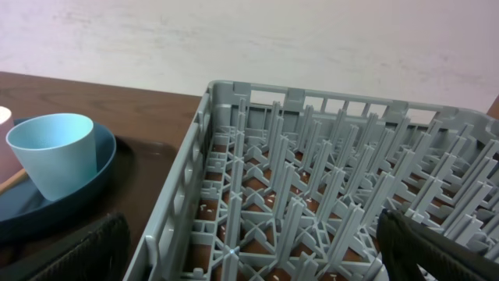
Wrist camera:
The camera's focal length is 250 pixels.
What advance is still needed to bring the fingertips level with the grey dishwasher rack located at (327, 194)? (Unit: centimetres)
17.0
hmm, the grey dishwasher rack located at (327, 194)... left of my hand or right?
right
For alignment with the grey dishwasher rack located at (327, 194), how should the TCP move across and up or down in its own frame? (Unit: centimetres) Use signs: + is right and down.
9.3, 11.0
